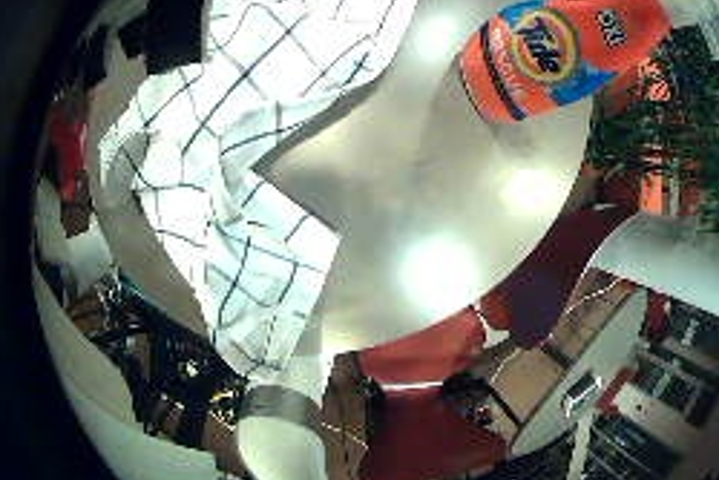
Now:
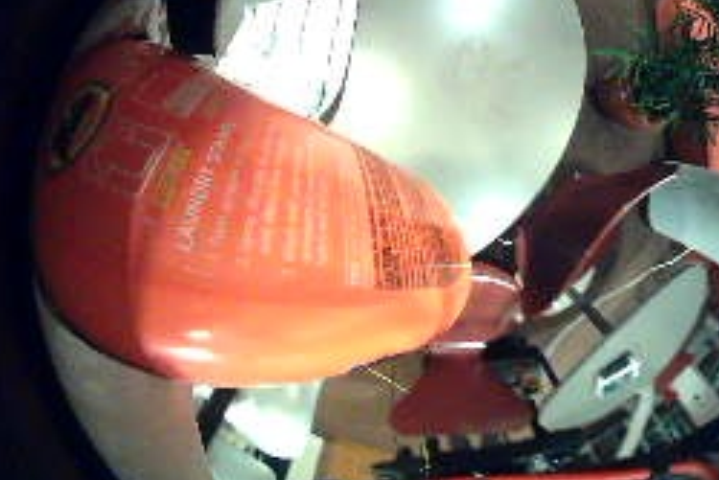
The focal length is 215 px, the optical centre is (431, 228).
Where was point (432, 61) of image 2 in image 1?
hidden
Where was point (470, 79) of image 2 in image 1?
hidden
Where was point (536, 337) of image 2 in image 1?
[480, 370]
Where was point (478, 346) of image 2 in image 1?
[435, 384]
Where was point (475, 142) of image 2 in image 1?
[512, 169]
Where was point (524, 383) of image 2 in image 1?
[478, 415]
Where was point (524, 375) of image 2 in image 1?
[476, 406]
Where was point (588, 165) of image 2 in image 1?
hidden
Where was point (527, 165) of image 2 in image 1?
[547, 199]
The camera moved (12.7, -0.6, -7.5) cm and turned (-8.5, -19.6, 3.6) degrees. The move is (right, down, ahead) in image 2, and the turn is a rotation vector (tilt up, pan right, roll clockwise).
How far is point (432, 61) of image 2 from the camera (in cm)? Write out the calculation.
Same point in image 1: hidden, so can't triangulate
Depth by eye ≈ 25.0 cm
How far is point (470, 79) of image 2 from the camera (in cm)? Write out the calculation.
Same point in image 1: hidden, so can't triangulate
Depth by eye ≈ 26.0 cm
